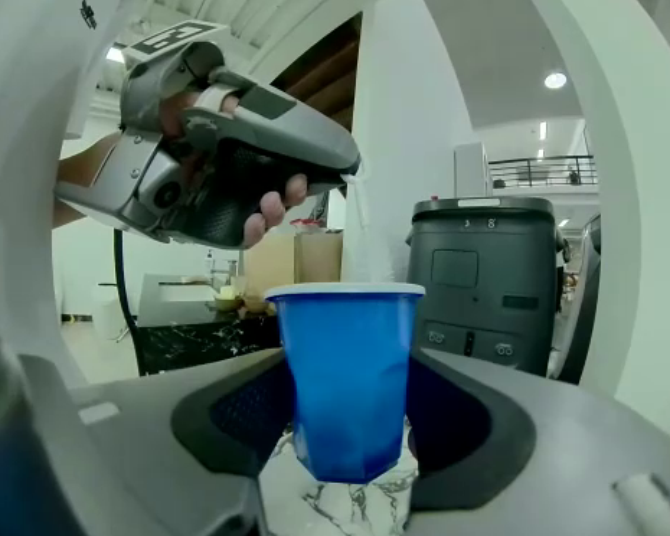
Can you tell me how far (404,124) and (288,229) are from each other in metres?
0.796

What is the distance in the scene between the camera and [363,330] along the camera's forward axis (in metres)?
0.076

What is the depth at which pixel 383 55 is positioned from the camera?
73.8 cm

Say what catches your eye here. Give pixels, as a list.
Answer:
- brush (365, 225)

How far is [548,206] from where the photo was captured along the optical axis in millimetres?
471

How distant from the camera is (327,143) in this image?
0.375ft

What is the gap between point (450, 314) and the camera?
2.315 feet

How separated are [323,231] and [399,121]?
0.685 metres

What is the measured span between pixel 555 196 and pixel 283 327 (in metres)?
5.126

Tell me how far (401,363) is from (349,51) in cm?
214.0

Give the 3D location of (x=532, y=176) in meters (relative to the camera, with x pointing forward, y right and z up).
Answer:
(3.018, 3.848, 1.710)

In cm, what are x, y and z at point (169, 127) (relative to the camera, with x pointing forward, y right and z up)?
(10.1, -10.5, 8.3)

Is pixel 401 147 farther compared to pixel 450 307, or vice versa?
pixel 401 147

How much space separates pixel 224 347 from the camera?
28.38 inches

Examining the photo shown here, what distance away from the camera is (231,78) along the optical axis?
0.093 m

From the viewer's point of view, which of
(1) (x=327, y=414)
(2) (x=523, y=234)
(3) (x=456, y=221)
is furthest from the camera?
(3) (x=456, y=221)

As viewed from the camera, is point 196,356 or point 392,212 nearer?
point 196,356

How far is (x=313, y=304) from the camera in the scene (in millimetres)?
77
